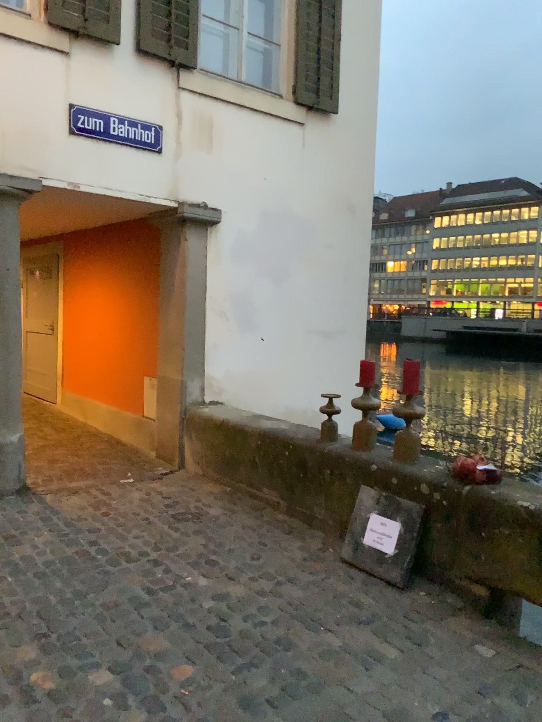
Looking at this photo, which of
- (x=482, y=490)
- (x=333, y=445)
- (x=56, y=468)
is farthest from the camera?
(x=56, y=468)

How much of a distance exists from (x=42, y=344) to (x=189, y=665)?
2874 mm

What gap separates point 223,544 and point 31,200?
2680 millimetres

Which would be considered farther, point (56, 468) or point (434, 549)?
point (56, 468)

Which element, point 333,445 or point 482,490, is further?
point 333,445

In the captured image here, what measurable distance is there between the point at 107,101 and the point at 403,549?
12.4ft

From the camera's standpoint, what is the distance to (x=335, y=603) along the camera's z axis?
297 centimetres

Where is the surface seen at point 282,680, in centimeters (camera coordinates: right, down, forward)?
(5, 126, 232)

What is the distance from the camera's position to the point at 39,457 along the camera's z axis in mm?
4688

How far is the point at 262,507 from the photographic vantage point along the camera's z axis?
4.32 meters

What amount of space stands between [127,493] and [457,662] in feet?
8.74

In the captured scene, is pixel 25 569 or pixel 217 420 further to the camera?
pixel 217 420

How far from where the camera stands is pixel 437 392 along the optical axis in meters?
3.50

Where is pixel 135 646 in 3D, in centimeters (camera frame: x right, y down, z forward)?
(-55, 121, 248)

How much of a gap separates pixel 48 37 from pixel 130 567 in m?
3.61

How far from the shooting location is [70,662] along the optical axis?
92.0 inches

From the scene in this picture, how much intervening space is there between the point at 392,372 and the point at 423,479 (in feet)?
2.20

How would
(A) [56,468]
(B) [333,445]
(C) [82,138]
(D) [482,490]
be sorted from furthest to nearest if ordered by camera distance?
1. (A) [56,468]
2. (C) [82,138]
3. (B) [333,445]
4. (D) [482,490]

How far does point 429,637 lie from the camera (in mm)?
2730

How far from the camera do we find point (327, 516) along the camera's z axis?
12.8ft

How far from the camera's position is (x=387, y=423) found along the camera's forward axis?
12.1 feet

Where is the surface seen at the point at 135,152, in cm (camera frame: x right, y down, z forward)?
(-105, -157, 469)

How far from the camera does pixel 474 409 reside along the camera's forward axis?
3.41 m
